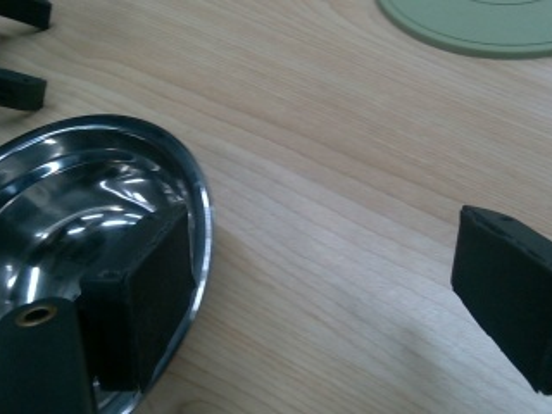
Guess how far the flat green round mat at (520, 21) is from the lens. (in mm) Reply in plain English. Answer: The flat green round mat at (520, 21) has a depth from the camera of 201 millimeters.
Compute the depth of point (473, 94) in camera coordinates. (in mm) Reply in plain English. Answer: Point (473, 94) appears at a camera distance of 189 millimeters.
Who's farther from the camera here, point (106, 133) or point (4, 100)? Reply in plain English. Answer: Of point (106, 133) and point (4, 100), the one with the larger depth is point (4, 100).
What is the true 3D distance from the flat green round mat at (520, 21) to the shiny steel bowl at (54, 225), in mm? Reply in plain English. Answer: A string stretched from the flat green round mat at (520, 21) to the shiny steel bowl at (54, 225) would measure 267 millimeters.
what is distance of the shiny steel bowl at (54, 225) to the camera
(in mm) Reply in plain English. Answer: The z-distance from the camera to the shiny steel bowl at (54, 225) is 183 millimeters.
